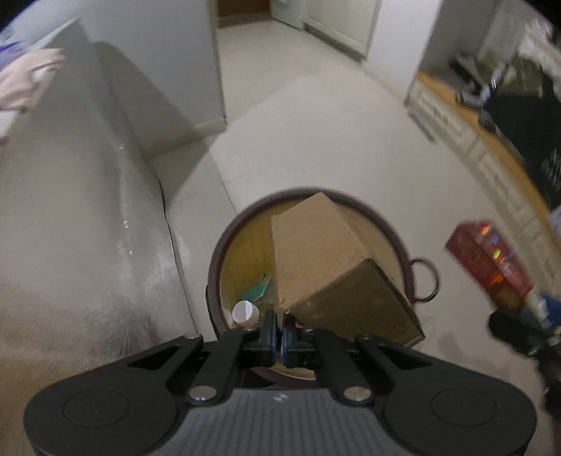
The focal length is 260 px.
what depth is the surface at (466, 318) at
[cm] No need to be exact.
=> approx. 79 centimetres
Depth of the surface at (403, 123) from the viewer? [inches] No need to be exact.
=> approx. 47 inches
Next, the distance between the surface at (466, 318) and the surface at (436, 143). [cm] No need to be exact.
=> approx. 93 centimetres
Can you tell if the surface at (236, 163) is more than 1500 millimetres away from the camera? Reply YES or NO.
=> NO
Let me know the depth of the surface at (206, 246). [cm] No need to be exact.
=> approx. 87 centimetres
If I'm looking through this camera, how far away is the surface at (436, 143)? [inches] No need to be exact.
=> approx. 45 inches
